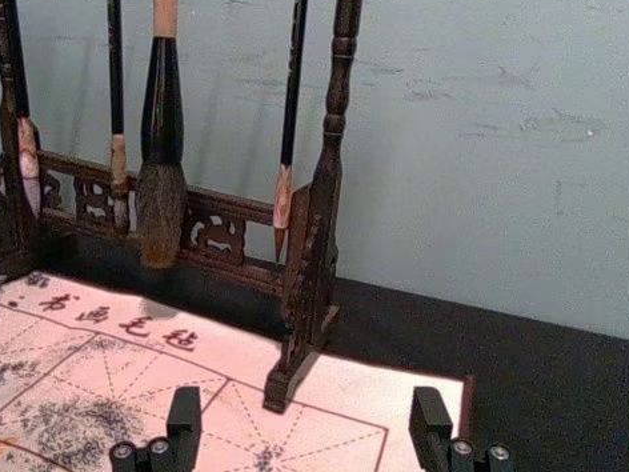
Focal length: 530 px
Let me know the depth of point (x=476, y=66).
~38.3 centimeters
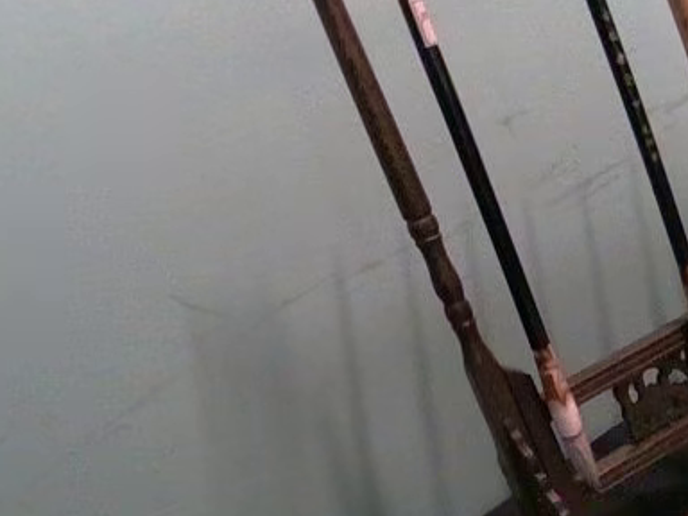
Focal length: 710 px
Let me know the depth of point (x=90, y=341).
~36.0 centimeters
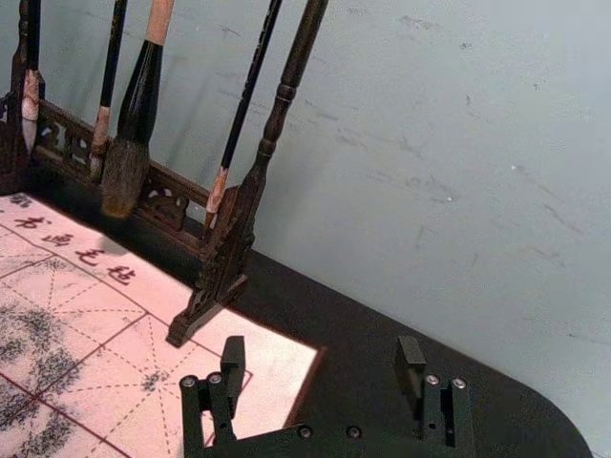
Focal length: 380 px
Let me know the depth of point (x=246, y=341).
~32.0 centimeters
